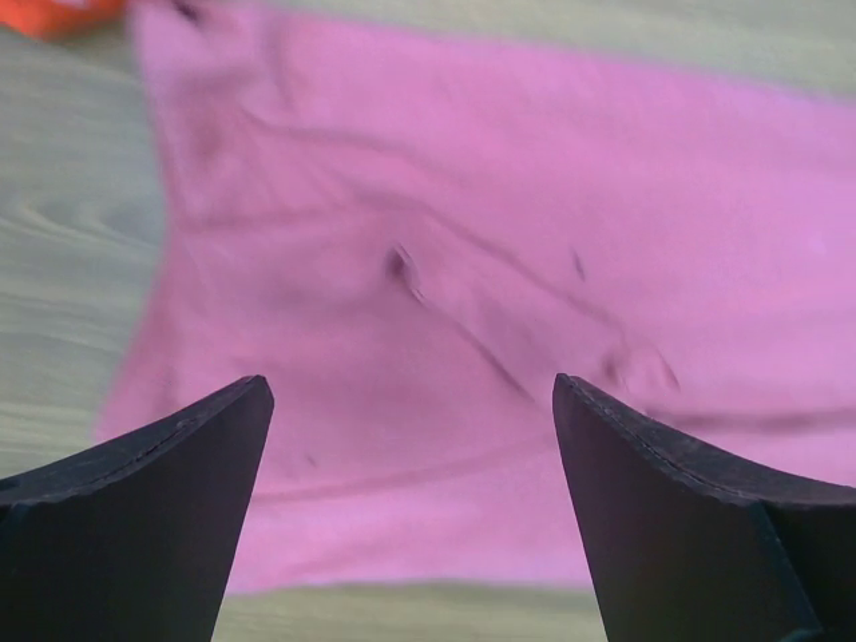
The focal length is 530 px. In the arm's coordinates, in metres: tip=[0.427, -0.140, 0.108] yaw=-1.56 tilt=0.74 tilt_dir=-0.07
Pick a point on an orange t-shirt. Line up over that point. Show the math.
Orange t-shirt: pixel (40, 26)
Going straight down, the gripper lands at: (405, 335)
Error right in the image ≈ -0.134 m
Error up in the image ≈ 0.122 m
Image right, in the arm's axes = (cos(yaw), sin(yaw)) = (cos(-1.56), sin(-1.56)) = (0.011, -1.000)
Image up, in the arm's axes = (-sin(yaw), cos(yaw)) = (1.000, 0.011)
Move = error right × image right + error up × image up = -0.134 × (0.011, -1.000) + 0.122 × (1.000, 0.011) = (0.121, 0.135) m
New position = tip + move = (0.427, -0.140) + (0.121, 0.135) = (0.548, -0.005) m
Length of the move = √(0.121² + 0.135²) = 0.181 m
Already lined up (within 0.02 m)? 0.181 ≥ 0.02, so no
